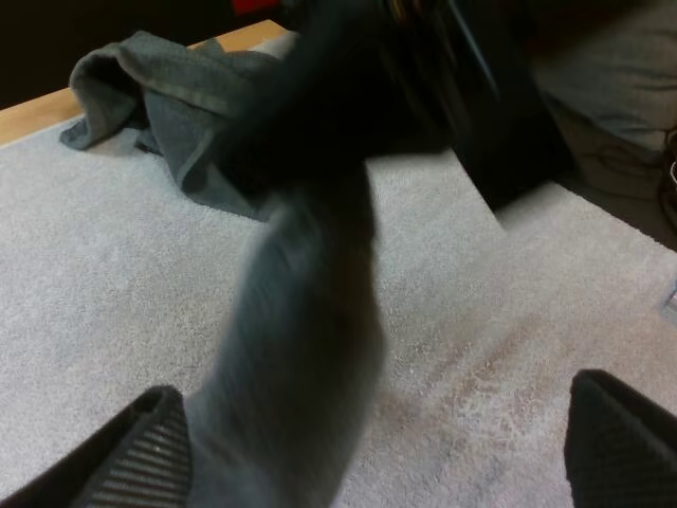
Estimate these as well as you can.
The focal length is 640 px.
range to the spot at pixel <467, 202> (inches): 24.8
nearer of the spot at pixel <598, 71> and the spot at pixel <430, 104>: spot at pixel <430, 104>
the spot at pixel <442, 116> camera depth (inches): 6.2
depth reading for the spot at pixel <102, 212> (inches): 21.3
